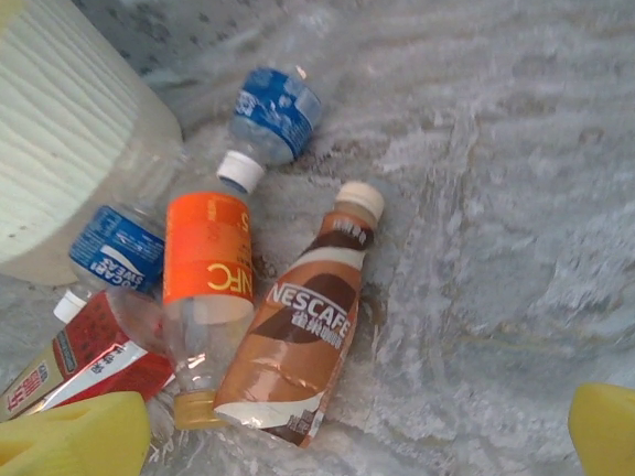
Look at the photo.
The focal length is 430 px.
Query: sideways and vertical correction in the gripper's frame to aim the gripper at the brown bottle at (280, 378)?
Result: Left by 38 millimetres; down by 81 millimetres.
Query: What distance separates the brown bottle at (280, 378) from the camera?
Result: 217 millimetres.
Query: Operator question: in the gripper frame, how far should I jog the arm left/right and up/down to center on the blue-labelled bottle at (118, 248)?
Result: Left by 171 millimetres; down by 62 millimetres.
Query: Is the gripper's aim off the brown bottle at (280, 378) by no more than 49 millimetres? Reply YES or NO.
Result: NO.
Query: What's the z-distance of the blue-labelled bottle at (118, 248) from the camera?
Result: 309 millimetres.
